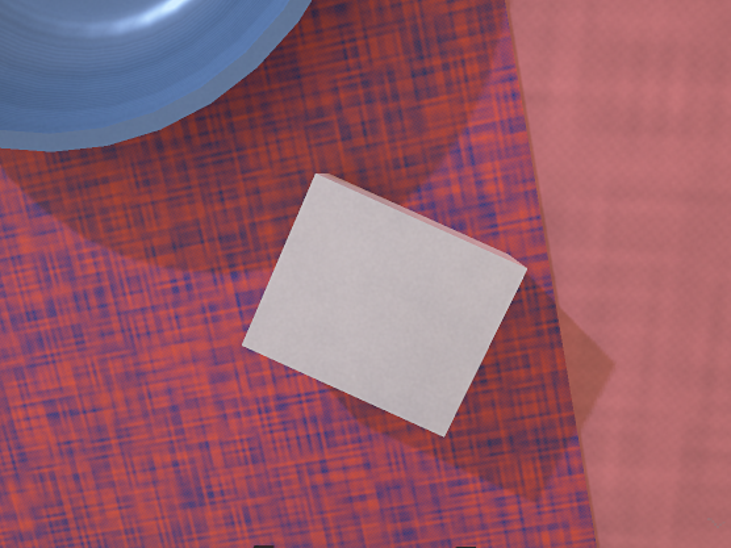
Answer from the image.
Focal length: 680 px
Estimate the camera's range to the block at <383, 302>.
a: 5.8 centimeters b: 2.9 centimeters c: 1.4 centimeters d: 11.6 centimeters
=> d: 11.6 centimeters
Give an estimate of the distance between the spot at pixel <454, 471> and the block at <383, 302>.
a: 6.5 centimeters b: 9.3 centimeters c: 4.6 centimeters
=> c: 4.6 centimeters
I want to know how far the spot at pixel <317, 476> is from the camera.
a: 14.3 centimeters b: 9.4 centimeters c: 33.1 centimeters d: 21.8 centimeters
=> a: 14.3 centimeters
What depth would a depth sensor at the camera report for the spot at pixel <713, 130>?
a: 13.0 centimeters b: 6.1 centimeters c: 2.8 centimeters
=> a: 13.0 centimeters
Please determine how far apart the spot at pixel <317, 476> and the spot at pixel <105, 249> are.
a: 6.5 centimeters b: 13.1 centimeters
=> a: 6.5 centimeters
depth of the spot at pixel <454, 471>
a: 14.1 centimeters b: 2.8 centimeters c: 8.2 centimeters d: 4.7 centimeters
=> a: 14.1 centimeters
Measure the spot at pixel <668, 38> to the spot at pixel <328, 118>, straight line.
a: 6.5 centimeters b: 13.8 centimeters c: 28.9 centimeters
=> a: 6.5 centimeters
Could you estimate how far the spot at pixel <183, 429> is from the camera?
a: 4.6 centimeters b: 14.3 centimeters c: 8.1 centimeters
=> b: 14.3 centimeters
